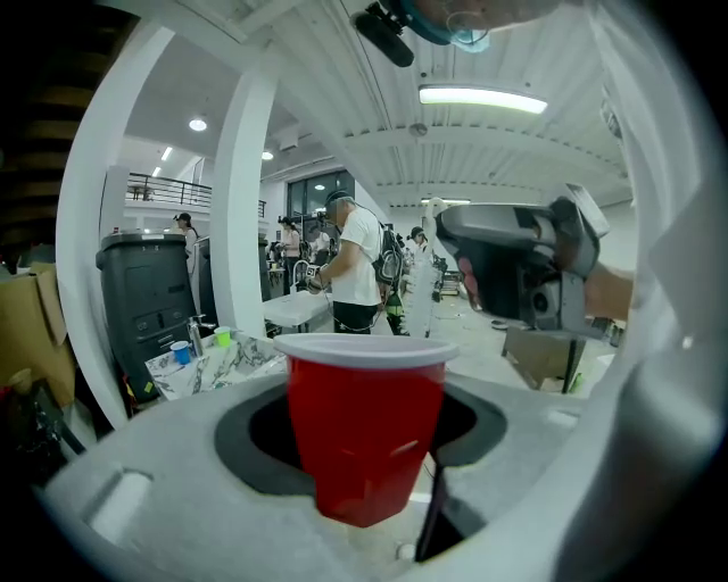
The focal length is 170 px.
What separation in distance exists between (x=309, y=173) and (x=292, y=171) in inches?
28.65

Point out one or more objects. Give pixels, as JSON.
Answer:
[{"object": "red cup", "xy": [365, 427]}]

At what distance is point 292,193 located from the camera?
558.9cm

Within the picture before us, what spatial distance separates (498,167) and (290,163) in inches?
238.82

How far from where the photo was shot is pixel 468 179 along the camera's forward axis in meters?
2.865

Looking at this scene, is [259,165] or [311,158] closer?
[259,165]

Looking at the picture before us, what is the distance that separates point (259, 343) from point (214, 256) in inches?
24.40

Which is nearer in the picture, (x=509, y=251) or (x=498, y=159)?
(x=509, y=251)

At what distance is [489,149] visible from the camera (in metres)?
1.785

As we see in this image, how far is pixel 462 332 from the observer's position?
255.3cm

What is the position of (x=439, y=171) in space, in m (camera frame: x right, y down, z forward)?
(1.415, -2.252, 2.762)

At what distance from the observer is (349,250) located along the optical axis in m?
0.943

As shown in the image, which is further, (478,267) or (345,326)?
(345,326)

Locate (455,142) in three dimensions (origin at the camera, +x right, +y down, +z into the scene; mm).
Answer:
(1144, -1861, 1643)

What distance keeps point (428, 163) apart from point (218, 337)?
3560 millimetres

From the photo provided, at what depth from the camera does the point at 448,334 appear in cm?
251.2

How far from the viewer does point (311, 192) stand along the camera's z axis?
5346 millimetres

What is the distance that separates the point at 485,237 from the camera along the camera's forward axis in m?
0.117
